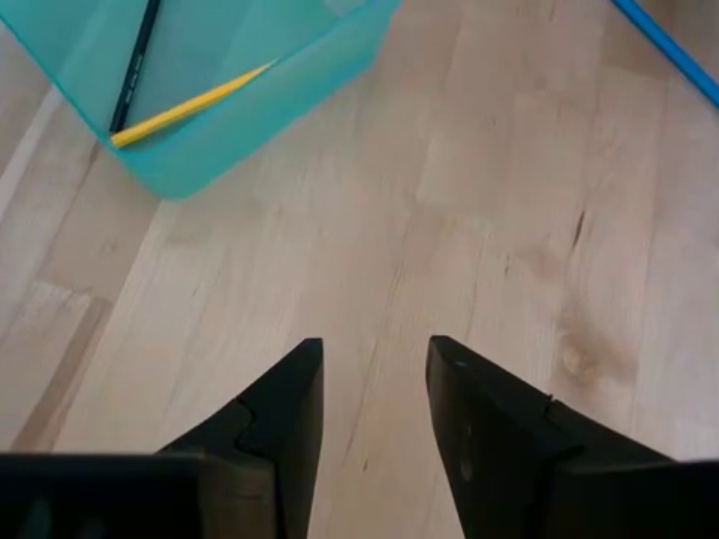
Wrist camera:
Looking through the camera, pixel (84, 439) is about 23.3 centimetres away.
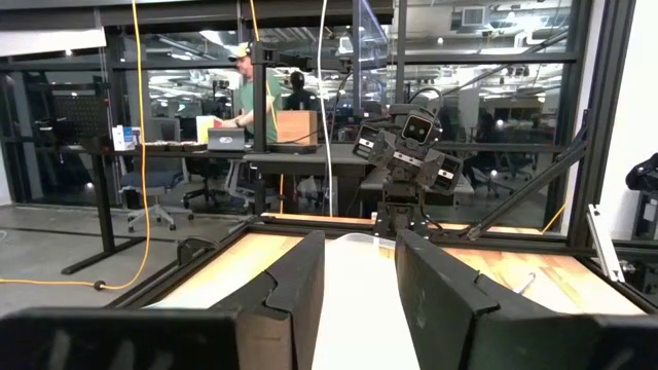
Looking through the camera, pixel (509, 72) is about 328.9 centimetres away.
